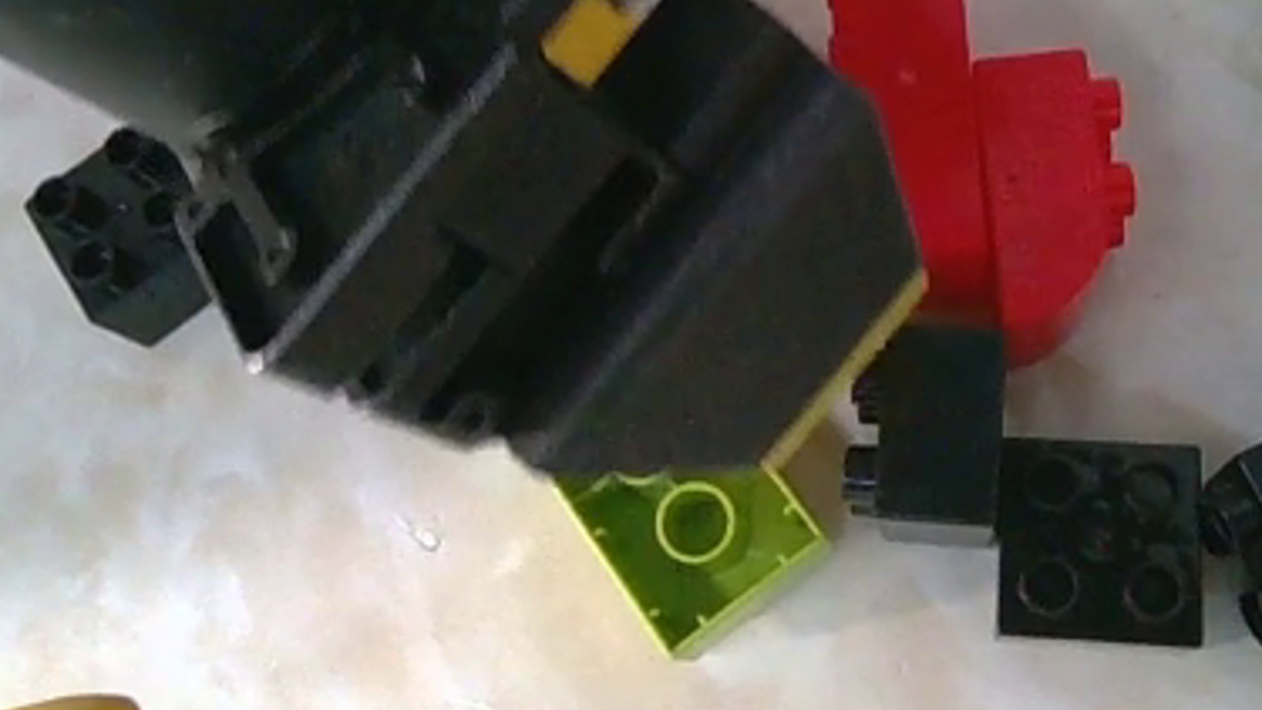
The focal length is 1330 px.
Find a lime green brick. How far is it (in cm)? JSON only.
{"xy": [701, 550], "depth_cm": 22.2}
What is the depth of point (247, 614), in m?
0.24
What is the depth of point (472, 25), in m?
0.14
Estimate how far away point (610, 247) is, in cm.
15.1
